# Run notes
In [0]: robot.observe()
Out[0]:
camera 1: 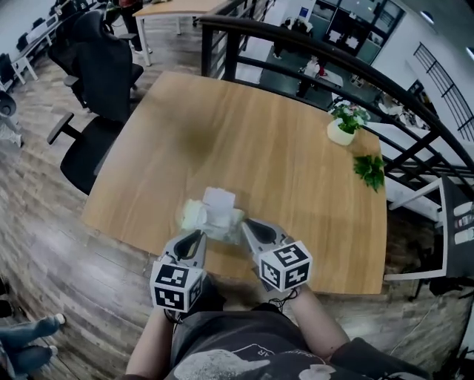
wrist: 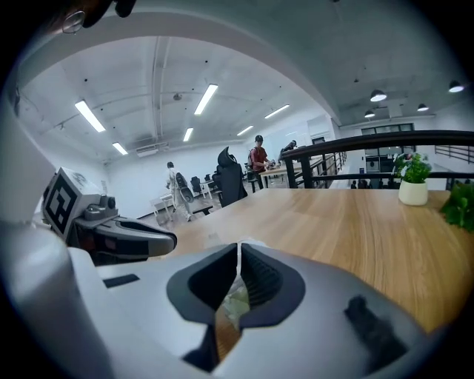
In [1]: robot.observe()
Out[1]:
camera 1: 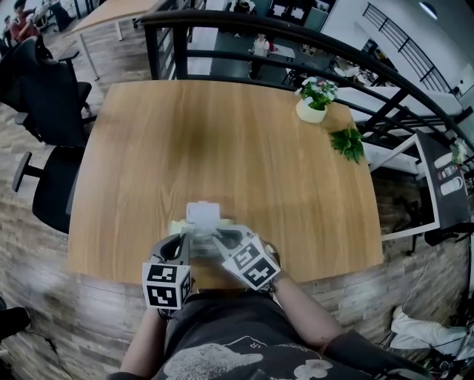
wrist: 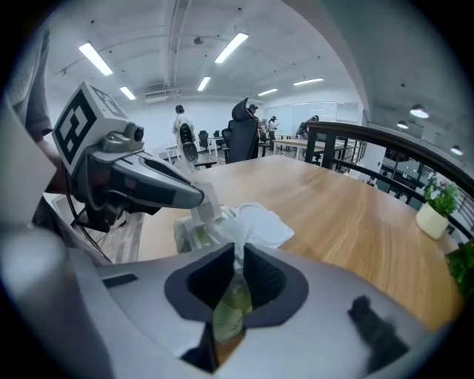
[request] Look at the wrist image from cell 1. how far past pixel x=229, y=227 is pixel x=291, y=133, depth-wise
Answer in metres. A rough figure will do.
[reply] 4.7 m
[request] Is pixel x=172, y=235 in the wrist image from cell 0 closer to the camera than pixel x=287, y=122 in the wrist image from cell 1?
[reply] yes
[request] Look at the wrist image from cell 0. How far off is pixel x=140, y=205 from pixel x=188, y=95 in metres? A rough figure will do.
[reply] 4.7 m
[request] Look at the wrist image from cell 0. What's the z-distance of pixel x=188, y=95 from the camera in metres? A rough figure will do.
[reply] 2.6 m
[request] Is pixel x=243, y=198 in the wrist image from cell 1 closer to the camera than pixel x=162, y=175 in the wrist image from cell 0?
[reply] yes
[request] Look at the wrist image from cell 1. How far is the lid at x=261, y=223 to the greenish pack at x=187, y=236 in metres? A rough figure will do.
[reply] 0.1 m
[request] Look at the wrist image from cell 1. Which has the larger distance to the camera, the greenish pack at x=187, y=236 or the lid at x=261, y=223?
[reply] the lid
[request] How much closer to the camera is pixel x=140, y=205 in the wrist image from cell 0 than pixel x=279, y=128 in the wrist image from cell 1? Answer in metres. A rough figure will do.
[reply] 1.1 m
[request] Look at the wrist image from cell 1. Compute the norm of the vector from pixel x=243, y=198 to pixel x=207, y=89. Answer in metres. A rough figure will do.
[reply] 5.8 m
